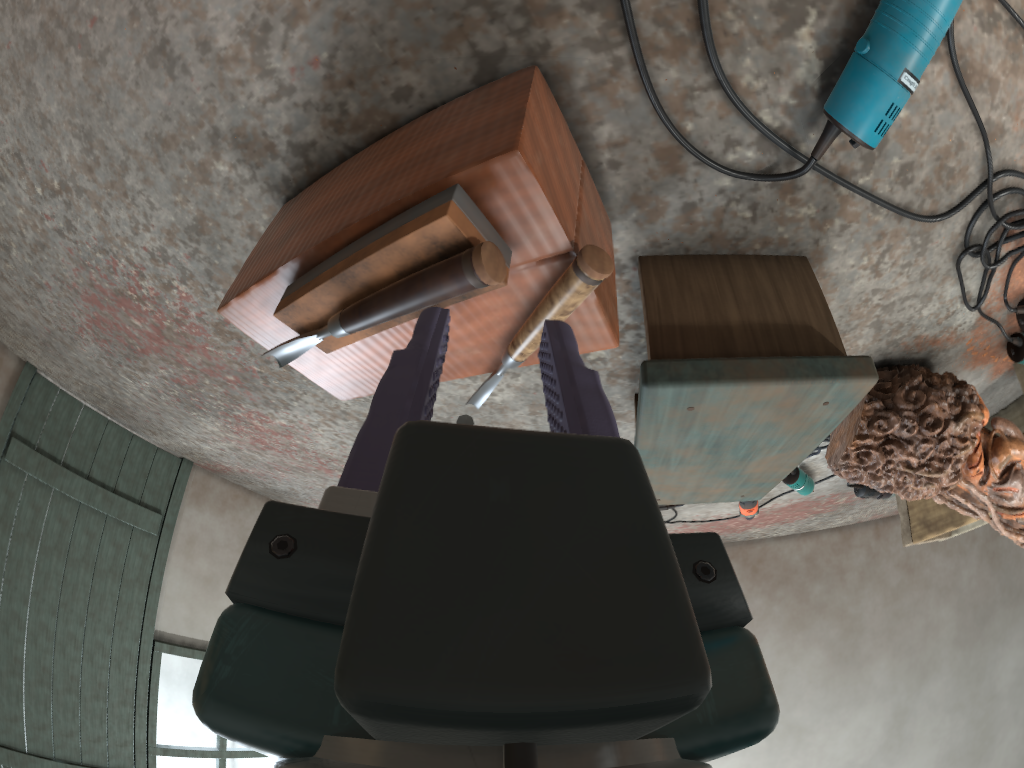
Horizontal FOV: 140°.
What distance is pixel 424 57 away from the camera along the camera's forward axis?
22.9 cm

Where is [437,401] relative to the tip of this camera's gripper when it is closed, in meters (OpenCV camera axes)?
(-0.118, 0.050, 0.526)

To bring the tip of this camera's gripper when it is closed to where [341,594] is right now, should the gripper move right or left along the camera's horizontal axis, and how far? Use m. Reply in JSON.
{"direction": "left", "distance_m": 0.017}

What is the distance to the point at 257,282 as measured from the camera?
0.251 metres

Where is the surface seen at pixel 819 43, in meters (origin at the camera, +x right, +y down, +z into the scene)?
(0.214, -0.237, 0.164)

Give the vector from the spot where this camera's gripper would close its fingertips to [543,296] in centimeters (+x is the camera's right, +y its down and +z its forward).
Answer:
(2.5, -3.1, 7.6)

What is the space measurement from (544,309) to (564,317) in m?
0.012

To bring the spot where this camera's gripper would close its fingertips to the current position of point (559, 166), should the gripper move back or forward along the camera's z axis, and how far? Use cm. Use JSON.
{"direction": "forward", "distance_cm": 5.1}

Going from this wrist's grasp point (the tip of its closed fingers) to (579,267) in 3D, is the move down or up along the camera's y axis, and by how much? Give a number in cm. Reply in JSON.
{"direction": "up", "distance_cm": 3.7}

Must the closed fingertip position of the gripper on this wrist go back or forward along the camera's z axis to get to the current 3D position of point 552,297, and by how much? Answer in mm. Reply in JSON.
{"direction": "forward", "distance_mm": 56}

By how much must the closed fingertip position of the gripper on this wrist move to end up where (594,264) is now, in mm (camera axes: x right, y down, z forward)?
(47, -37, 27)

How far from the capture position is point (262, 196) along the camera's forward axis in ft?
1.118

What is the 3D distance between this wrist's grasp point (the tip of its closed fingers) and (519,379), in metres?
0.437

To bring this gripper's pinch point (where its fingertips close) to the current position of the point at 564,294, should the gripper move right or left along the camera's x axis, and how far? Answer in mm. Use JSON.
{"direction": "right", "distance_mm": 34}

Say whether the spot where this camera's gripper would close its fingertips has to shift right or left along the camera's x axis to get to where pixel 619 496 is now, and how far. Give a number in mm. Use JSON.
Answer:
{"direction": "right", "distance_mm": 18}

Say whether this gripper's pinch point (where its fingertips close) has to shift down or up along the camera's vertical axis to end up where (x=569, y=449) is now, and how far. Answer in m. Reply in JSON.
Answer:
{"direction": "down", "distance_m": 0.029}

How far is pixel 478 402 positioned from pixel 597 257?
0.193 m

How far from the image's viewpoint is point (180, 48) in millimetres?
188

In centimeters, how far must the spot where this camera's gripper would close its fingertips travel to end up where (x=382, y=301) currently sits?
6.8

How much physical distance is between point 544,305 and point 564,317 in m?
0.013
